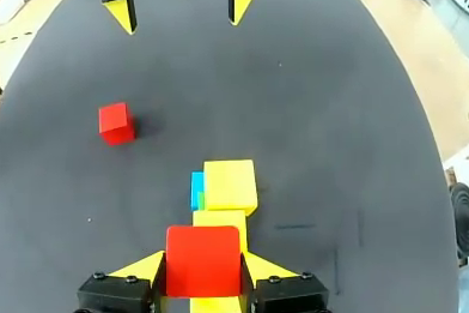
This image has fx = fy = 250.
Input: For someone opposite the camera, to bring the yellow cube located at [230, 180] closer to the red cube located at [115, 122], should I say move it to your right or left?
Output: right
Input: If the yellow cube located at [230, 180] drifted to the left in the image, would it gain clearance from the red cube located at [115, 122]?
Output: no
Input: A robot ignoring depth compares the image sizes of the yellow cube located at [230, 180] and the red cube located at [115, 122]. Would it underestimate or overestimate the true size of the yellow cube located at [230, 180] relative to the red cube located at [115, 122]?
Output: overestimate
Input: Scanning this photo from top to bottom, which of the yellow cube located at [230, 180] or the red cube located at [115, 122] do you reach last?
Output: the yellow cube
